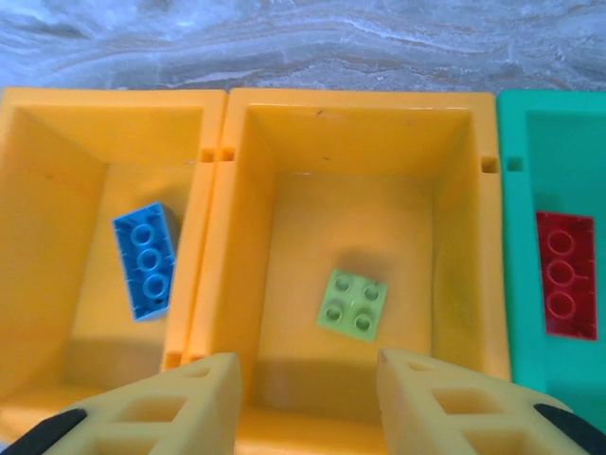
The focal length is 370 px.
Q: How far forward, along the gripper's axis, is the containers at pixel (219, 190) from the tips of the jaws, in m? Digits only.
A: 0.083
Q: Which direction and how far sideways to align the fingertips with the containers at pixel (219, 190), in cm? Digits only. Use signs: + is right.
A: -3.8
